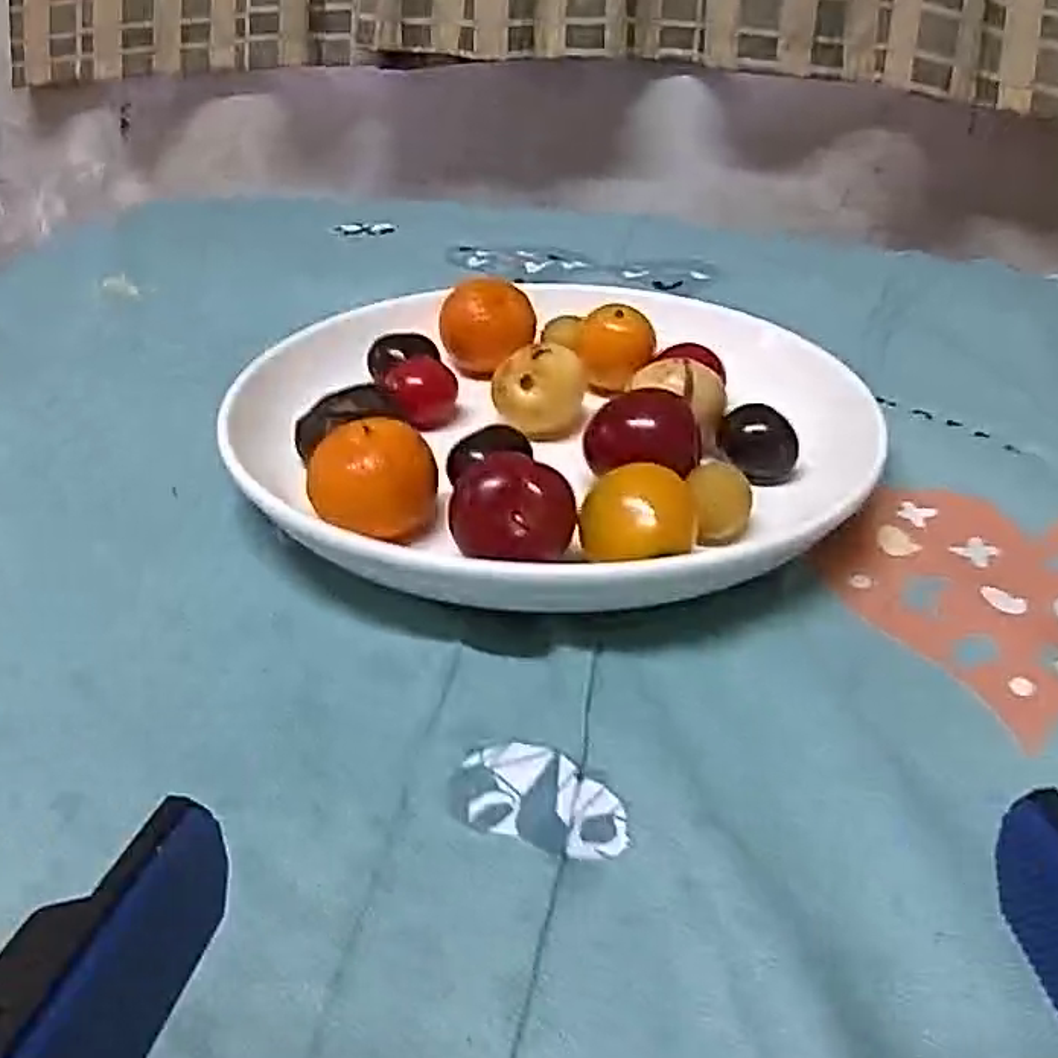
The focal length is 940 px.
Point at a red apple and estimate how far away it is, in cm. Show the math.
Pixel: (516, 509)
Edges: (449, 506), (576, 506)
Apparent size = 576 - 449 = 127 px
True size ≈ 3.9 cm
Depth = focal length · true size / apparent size = 940 · 3.9 / 127 = 28.9 cm
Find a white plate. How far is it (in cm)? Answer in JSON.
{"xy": [786, 370], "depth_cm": 41.2}
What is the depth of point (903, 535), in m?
0.334
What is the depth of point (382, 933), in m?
0.192
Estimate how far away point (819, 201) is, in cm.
108.2
